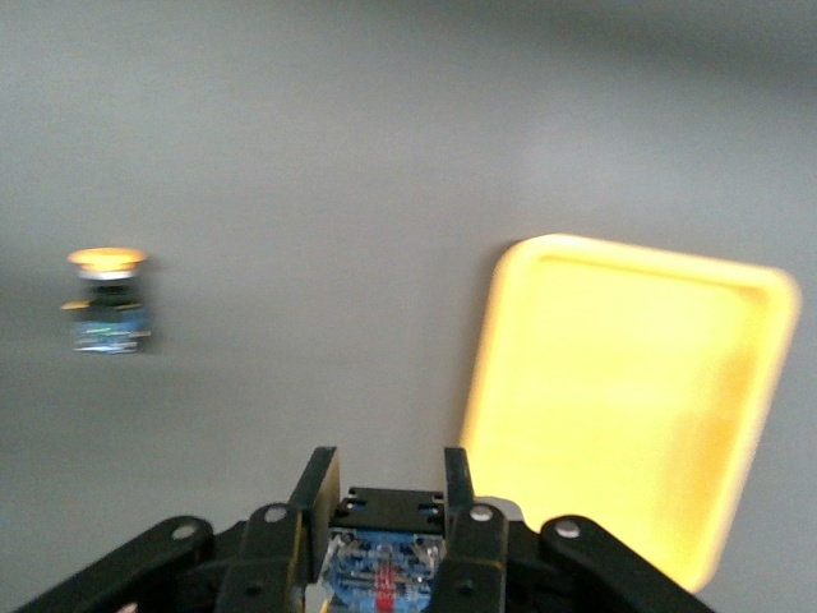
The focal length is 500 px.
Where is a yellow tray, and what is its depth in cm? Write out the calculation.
Position in the image: (628, 363)
Edges: (480, 349), (757, 437)
Size in the image = sqrt((757 - 480)^2 + (437 - 349)^2) = 291 px
Physical size: about 26.9 cm
Distance from the camera = focal length * physical size / size in the image = 500 * 26.9 / 291 = 46.2 cm
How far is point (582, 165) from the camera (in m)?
0.410
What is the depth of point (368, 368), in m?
0.430
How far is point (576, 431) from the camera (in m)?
0.460
